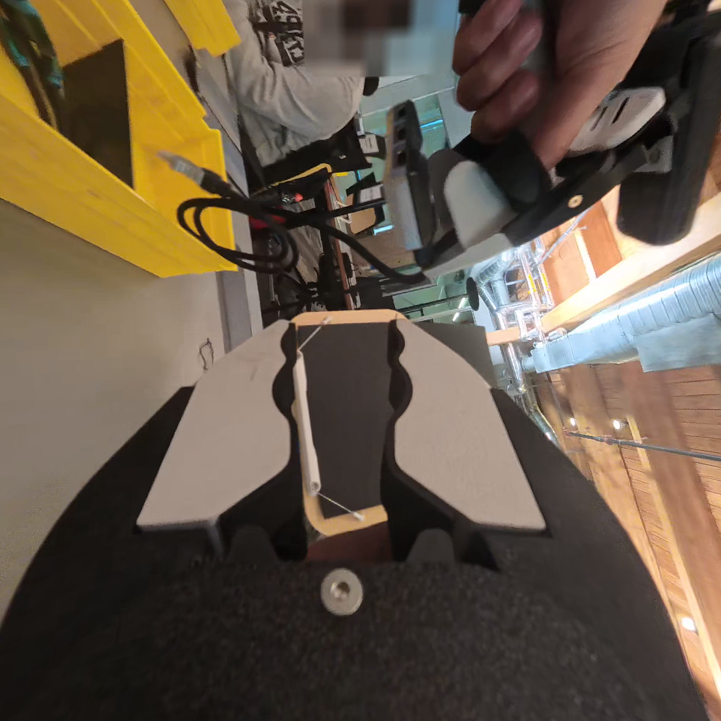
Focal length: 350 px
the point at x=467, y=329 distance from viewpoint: 0.730 m.
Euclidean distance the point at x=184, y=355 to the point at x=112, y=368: 0.123 m.
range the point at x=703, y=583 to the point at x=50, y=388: 5.060 m.
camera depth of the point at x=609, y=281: 3.253 m.
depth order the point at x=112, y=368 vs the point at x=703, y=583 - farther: The point at x=703, y=583.
